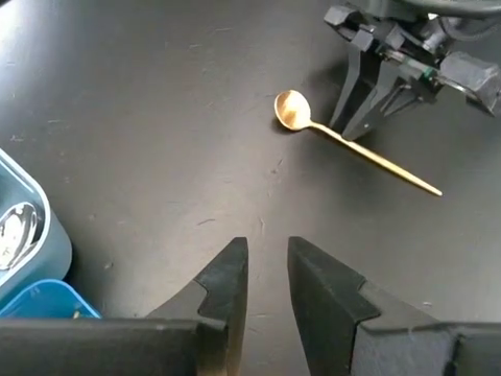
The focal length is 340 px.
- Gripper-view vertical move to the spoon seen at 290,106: up
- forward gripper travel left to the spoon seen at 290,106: 25.3 cm
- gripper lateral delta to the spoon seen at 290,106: 4.5 cm right
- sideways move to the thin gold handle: 10.5 cm right
